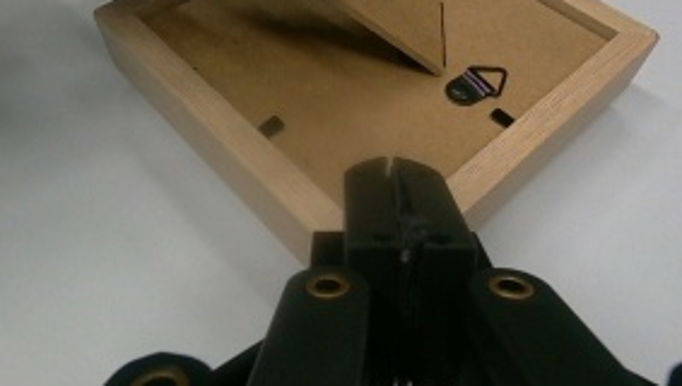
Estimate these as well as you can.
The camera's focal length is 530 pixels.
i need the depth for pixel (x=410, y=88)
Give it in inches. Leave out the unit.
5.4
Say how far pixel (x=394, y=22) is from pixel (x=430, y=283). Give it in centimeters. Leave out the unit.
8.2
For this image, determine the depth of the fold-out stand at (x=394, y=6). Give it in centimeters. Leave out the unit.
13.7
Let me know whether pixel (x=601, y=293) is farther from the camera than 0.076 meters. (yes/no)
Yes.
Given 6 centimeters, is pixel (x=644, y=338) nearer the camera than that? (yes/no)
No.
